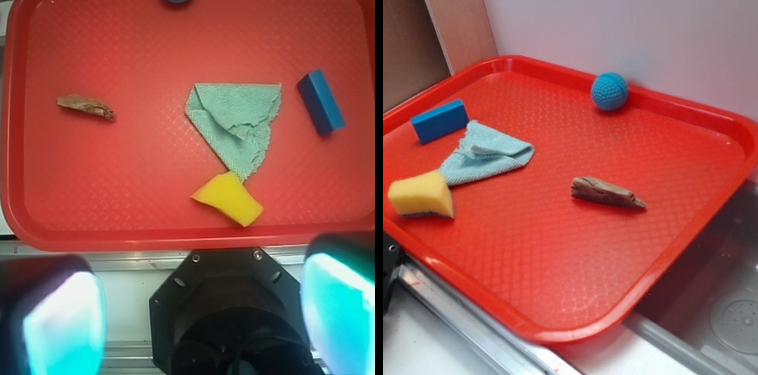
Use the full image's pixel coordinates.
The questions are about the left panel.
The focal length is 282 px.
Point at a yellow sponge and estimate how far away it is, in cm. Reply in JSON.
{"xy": [228, 198], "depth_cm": 26.0}
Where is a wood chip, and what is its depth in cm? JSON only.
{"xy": [86, 106], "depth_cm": 26.5}
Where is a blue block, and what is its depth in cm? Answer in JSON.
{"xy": [320, 103], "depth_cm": 26.6}
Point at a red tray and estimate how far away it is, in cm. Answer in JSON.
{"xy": [201, 238], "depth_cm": 27.1}
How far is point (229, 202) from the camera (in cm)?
26.0
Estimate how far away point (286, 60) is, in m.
0.294
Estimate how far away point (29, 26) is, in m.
0.290
